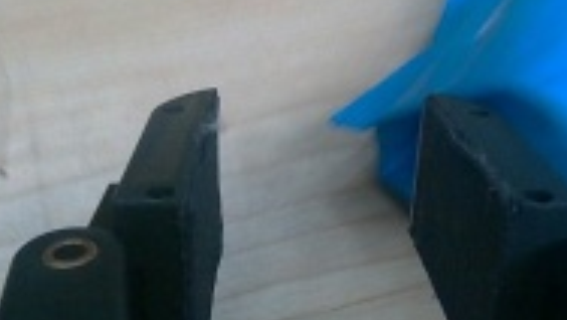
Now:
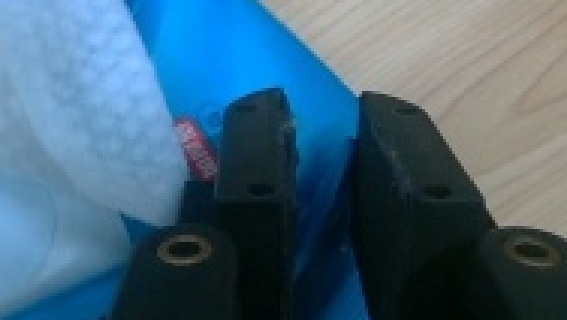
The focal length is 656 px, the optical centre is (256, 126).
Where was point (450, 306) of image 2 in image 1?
on the gripper
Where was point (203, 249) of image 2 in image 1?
on the gripper
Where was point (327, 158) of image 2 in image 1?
moved
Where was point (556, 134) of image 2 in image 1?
out of view
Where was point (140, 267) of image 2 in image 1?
on the gripper
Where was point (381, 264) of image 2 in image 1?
on the gripper
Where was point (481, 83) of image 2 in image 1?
out of view
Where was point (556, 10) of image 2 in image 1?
out of view
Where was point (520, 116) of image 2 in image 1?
out of view
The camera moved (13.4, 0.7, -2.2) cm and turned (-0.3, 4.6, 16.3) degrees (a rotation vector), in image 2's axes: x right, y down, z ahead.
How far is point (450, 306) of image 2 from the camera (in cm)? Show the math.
Match in image 1: it moves with the camera, so can't triangulate
Estimated depth ~ 7.9 cm
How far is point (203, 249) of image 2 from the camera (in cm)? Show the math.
Match in image 1: it moves with the camera, so can't triangulate
Estimated depth ~ 7.3 cm
